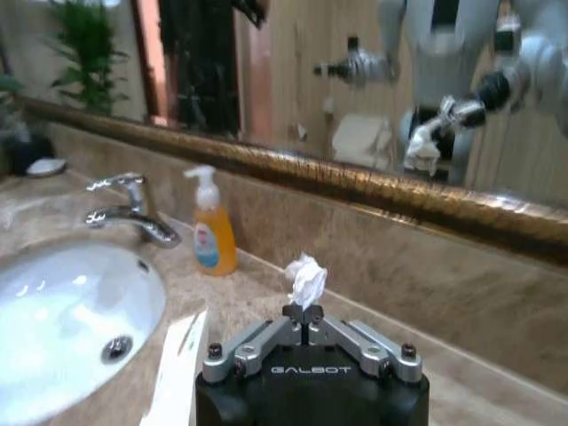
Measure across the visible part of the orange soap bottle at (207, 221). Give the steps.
Actual size ≈ 6.5 cm
Edges: (193, 224), (228, 218)
Size in the image = sqrt((228 - 193)^2 + (224 - 218)^2) = 36 px
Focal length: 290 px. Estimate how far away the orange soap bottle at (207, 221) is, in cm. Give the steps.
Distance from the camera = focal length * actual size / size in the image = 290 * 6.5 / 36 = 52.4 cm
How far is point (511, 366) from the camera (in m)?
0.378
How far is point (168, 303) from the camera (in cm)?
50.3
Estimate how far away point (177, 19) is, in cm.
142.6
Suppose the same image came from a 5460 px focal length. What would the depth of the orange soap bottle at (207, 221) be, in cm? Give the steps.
Distance from the camera = focal length * actual size / size in the image = 5460 * 6.5 / 36 = 985.8 cm
